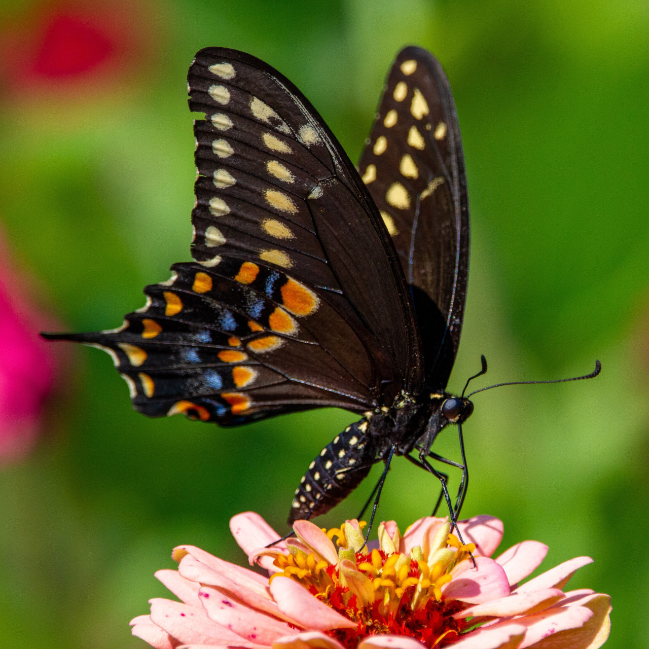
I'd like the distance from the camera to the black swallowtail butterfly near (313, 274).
Approx. 14 centimeters
